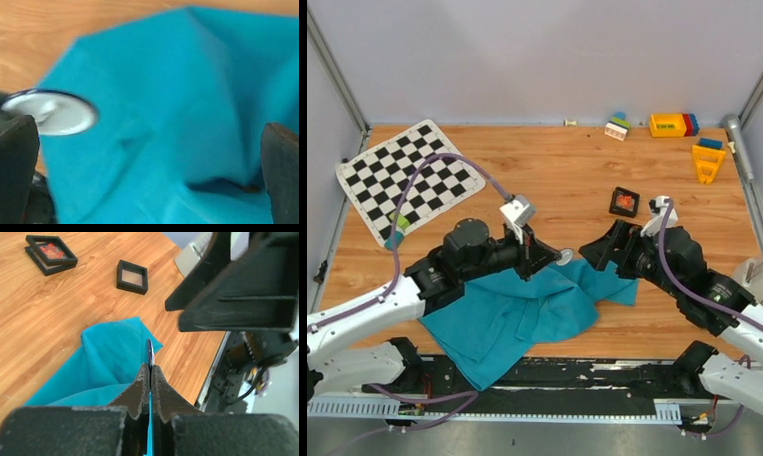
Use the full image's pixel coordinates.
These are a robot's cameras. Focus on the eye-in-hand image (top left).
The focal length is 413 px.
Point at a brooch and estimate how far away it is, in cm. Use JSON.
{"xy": [48, 113], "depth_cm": 18.5}
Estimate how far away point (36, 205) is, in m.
0.518
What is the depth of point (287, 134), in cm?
12.1
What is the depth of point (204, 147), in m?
0.253
